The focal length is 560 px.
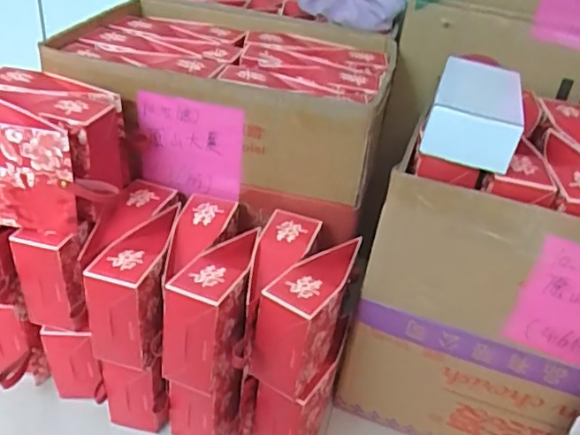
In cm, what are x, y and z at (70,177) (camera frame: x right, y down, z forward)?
(-25.7, -4.7, 65.8)

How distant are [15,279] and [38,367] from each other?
17.1cm

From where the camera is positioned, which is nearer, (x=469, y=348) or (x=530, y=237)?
(x=530, y=237)

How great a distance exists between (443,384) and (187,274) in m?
0.371

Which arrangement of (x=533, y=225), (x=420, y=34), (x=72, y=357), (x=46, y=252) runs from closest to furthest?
(x=533, y=225), (x=46, y=252), (x=72, y=357), (x=420, y=34)

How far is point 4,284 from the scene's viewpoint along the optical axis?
2.350 ft

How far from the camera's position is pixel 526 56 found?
0.972 meters

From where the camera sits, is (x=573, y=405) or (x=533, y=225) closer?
(x=533, y=225)

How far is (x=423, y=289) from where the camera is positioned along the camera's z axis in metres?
0.679

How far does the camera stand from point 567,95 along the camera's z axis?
2.854 feet

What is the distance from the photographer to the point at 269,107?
2.360 ft

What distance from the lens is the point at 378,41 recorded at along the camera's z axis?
96.1cm

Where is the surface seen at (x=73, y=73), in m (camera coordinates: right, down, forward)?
(-0.285, -0.189, 0.740)

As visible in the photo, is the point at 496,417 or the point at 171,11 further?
the point at 171,11

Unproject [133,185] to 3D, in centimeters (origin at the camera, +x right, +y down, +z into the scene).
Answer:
(-22.2, -4.6, 79.6)

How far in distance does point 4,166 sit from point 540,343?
663mm

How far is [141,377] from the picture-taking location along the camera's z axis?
72.2cm

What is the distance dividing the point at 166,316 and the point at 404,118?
607 millimetres

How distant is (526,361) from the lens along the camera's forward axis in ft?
2.243

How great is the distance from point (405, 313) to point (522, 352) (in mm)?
146

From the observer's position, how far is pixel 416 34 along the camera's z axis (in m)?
0.899

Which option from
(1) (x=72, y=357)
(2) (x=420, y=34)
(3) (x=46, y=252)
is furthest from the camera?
(2) (x=420, y=34)

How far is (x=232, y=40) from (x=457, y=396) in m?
0.658
